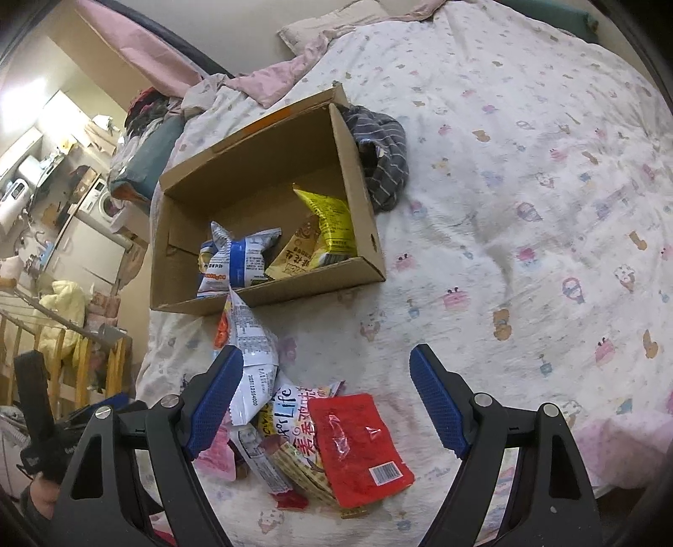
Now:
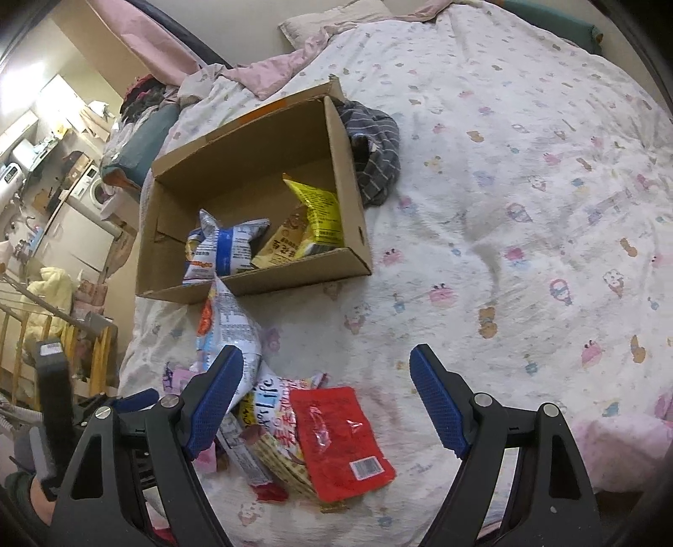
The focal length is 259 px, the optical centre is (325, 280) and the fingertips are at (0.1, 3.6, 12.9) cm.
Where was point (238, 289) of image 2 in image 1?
[253, 301]
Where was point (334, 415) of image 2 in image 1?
[352, 422]
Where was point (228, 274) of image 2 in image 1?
[242, 286]
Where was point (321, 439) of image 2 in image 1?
[340, 446]
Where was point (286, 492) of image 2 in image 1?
[306, 499]
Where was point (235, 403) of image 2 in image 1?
[253, 413]
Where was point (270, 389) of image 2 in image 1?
[288, 398]
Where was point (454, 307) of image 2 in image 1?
[467, 311]
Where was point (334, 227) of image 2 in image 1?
[346, 236]
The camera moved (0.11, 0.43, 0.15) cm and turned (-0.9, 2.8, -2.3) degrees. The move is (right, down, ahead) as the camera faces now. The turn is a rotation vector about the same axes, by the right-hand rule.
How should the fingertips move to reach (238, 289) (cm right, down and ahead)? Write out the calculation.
Same point in image 1: (253, 301)
Lens distortion: small
With the camera's turn undone = (253, 301) rotated by (0.9, -2.8, 2.3) degrees = (239, 294)
Parallax in y = 294 - 289 = 5 px, too small to triangulate
Estimated depth ≈ 26.9 cm
Right of the camera ≈ -9.4 cm
Down from the camera ≈ 1.0 cm
From the fingertips = (right, down, depth) - fingertips = (-9.4, 1.0, 26.9) - (0.1, 3.6, 12.9) = (-9.5, -2.6, 14.0) cm
Would the fingertips close on that exact spot? no
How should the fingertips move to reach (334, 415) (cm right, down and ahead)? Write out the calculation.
Same point in image 1: (352, 422)
Lens distortion: too large to triangulate
Estimated depth ≈ 18.4 cm
Right of the camera ≈ 0.7 cm
Down from the camera ≈ 10.6 cm
From the fingertips = (right, down, depth) - fingertips = (0.7, 10.6, 18.4) - (0.1, 3.6, 12.9) = (0.6, 7.0, 5.5) cm
Would the fingertips close on that exact spot? no
